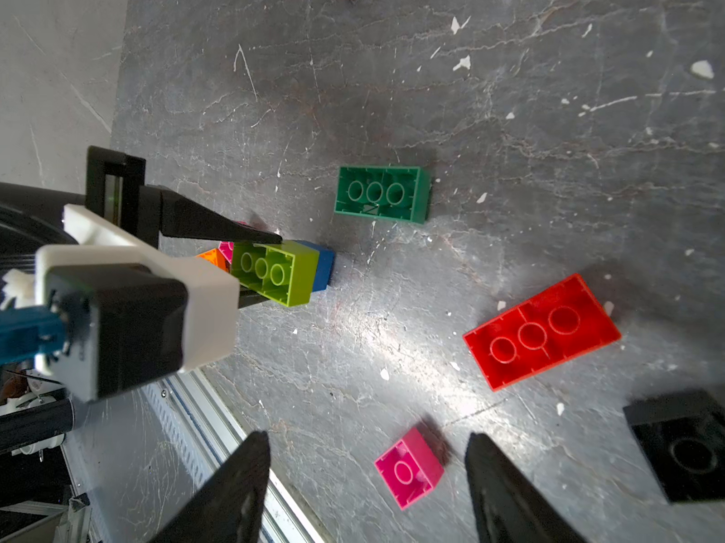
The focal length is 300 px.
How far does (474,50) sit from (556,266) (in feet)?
0.439

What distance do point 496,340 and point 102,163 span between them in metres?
0.213

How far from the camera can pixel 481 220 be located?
0.190m

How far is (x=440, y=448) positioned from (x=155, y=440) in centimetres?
46.5

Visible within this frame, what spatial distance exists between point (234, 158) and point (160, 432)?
0.391 m

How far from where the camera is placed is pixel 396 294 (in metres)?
0.226

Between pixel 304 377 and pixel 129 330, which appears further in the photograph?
pixel 304 377

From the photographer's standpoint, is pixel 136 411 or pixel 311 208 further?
pixel 136 411

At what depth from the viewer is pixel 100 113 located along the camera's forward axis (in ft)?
1.888

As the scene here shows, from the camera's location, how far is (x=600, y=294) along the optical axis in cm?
15.6

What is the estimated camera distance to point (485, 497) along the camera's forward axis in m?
0.080

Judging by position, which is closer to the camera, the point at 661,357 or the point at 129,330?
the point at 129,330

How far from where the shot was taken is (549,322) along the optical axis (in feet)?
0.498

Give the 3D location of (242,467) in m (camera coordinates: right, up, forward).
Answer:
(-0.028, -0.043, 0.072)

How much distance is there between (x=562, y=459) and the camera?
0.551 feet

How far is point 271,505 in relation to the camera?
74 mm

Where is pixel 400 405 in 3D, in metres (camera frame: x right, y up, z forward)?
(0.029, -0.093, 0.226)

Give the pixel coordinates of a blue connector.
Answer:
[4,336]
